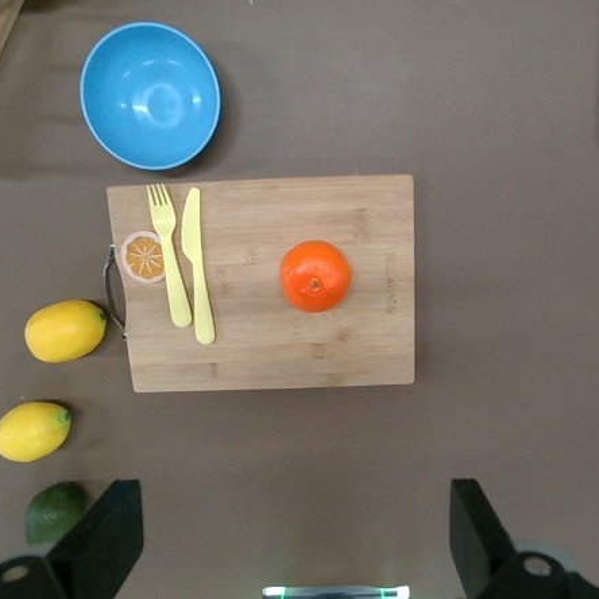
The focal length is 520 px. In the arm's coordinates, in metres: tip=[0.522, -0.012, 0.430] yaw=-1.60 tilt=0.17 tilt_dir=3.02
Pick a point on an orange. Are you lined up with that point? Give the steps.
Orange: pixel (316, 270)
Spot straight below the gripper: (326, 259)
Gap right in the image ≈ -0.011 m
Gap up in the image ≈ -0.010 m
Image right, in the arm's axes = (cos(yaw), sin(yaw)) = (cos(-1.60), sin(-1.60)) = (-0.029, -1.000)
Image up, in the arm's axes = (-sin(yaw), cos(yaw)) = (1.000, -0.029)
Move = gap right × image right + gap up × image up = -0.011 × (-0.029, -1.000) + (-0.010) × (1.000, -0.029) = (-0.010, 0.011) m
Goal = tip + move = (0.522, -0.012) + (-0.010, 0.011) = (0.512, -0.001) m
Length of the move = √((-0.010)² + 0.011²) = 0.015 m
Lined up (within 0.02 m)? 0.015 < 0.02, so yes
